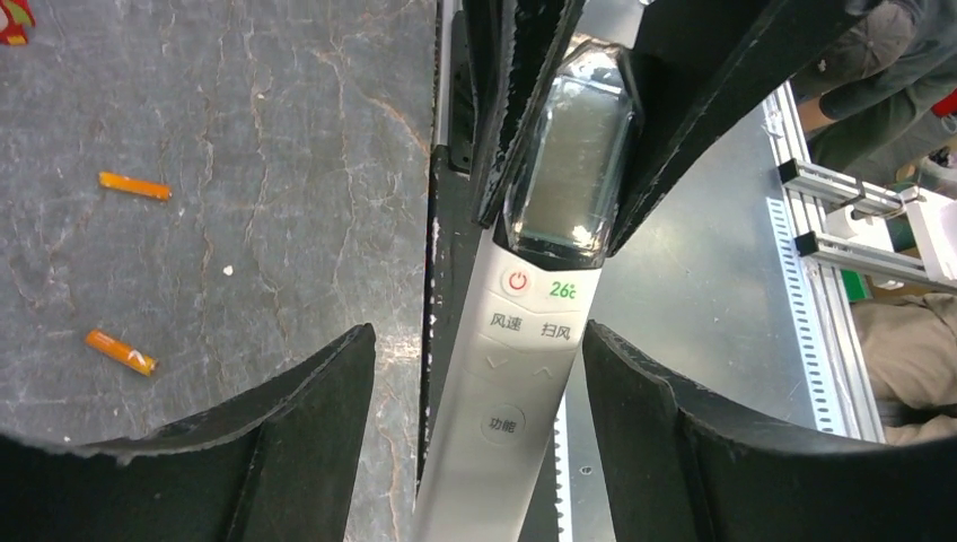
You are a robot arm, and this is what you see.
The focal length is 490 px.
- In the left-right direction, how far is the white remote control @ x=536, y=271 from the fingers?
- Right 0.014 m.
